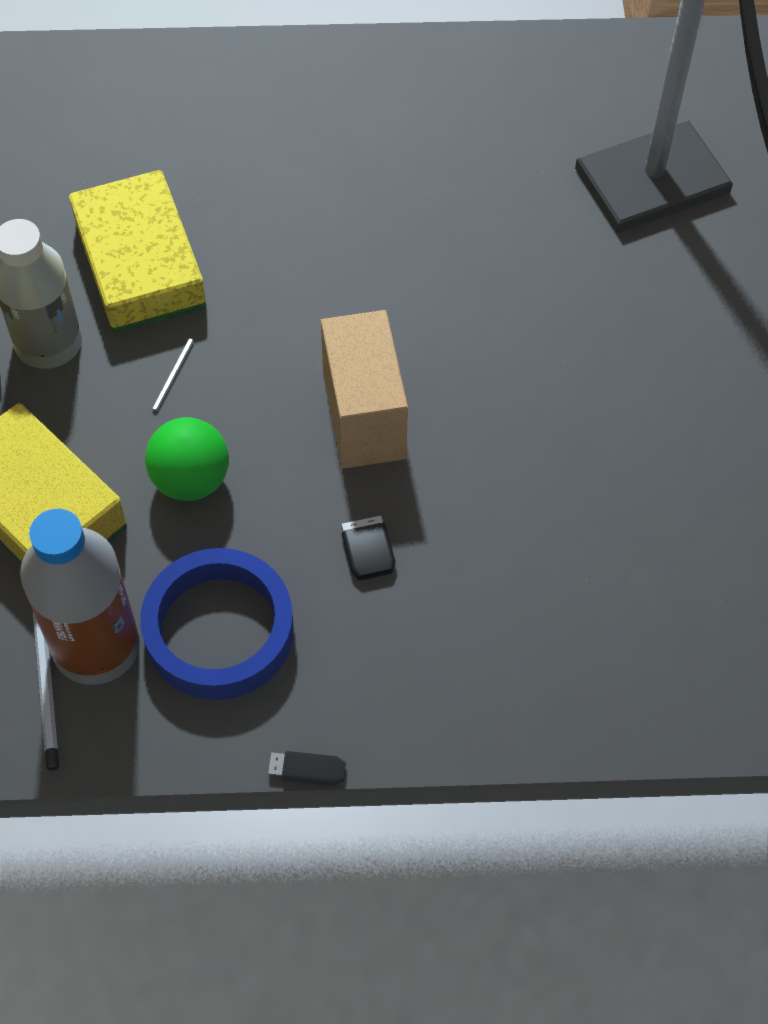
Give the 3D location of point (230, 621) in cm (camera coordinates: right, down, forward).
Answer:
(-10.2, 7.3, 108.6)

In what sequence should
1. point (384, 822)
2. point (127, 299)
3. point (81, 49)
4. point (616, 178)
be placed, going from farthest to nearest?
point (384, 822), point (81, 49), point (616, 178), point (127, 299)

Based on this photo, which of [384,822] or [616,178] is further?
[384,822]

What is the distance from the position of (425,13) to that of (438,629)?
161.8 cm

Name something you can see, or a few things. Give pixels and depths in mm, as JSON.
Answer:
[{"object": "pencil", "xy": [46, 699], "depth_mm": 1050}]

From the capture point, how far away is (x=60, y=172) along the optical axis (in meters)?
1.271

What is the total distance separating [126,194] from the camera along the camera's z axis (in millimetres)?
1217

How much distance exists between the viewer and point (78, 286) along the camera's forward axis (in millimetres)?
1218

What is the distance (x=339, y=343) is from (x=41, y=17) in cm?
156.7

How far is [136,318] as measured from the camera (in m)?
1.190

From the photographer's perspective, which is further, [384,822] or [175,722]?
[384,822]

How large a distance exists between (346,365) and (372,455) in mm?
69

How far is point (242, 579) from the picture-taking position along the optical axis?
3.590 ft

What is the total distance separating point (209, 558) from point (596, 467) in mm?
279

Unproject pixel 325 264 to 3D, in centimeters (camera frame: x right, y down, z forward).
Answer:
(-4.4, -18.6, 123.0)

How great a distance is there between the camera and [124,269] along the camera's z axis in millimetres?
1183

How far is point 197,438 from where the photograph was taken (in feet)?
3.576

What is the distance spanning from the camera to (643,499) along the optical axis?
1.133m
